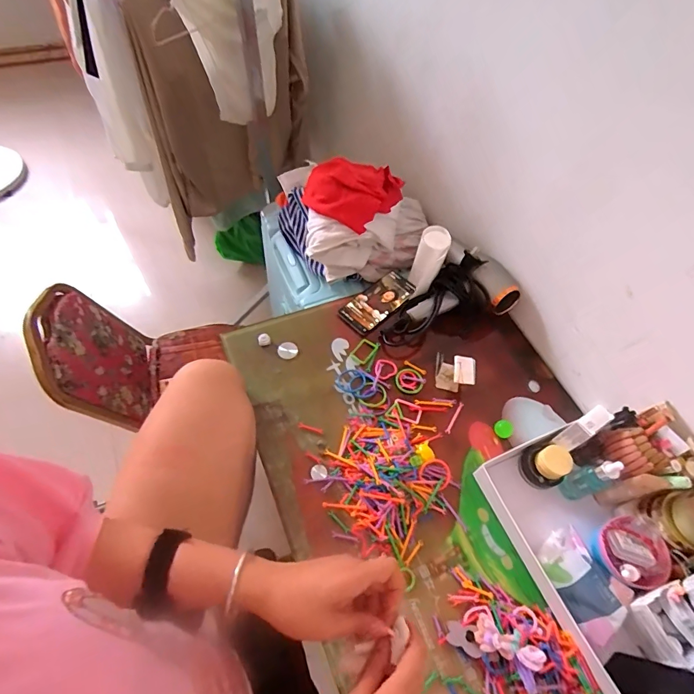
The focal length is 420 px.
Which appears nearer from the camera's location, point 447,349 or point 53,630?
point 53,630

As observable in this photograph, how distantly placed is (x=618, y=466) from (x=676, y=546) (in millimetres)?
129

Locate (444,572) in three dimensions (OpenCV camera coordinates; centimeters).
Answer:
(13.3, 30.8, 57.5)

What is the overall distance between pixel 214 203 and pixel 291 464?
0.919m

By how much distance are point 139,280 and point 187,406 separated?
1.434m

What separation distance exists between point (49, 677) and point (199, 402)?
0.387 m

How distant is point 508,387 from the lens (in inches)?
28.73

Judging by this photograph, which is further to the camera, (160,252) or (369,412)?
(160,252)

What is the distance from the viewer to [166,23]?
0.680 meters

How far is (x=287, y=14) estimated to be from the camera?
3.167 ft

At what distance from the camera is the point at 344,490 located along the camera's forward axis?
2.017 ft

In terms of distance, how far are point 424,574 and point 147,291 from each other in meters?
1.645

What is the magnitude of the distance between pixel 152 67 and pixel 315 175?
36.4cm

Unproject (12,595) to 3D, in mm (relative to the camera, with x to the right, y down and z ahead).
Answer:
(-164, 122, 205)

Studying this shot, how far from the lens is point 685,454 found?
544 mm

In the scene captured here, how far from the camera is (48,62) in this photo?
180.8 cm

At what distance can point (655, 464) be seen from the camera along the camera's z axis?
54.1 centimetres

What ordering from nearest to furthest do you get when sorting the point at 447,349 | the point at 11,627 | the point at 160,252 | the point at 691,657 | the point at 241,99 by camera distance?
1. the point at 11,627
2. the point at 691,657
3. the point at 447,349
4. the point at 241,99
5. the point at 160,252

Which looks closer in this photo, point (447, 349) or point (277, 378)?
point (277, 378)

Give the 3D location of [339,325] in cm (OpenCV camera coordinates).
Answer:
(-1.4, -4.0, 76.5)

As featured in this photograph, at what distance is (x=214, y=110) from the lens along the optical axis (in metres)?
0.916

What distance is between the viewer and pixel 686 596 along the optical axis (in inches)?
19.57

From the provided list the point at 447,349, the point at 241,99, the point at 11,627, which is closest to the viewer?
the point at 11,627
